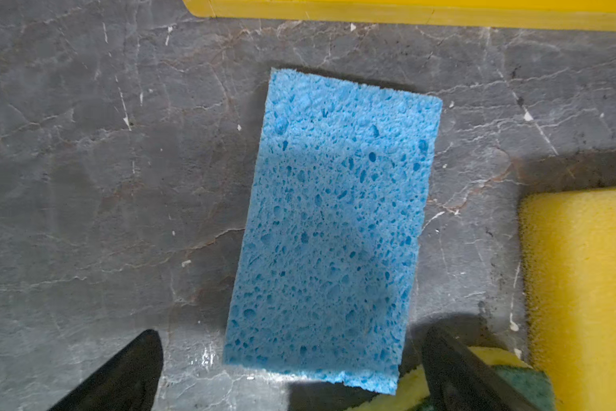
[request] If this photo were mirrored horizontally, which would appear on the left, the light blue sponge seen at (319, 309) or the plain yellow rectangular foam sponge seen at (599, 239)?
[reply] The plain yellow rectangular foam sponge.
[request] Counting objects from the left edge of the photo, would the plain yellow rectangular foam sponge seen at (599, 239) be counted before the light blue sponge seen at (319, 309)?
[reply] No.
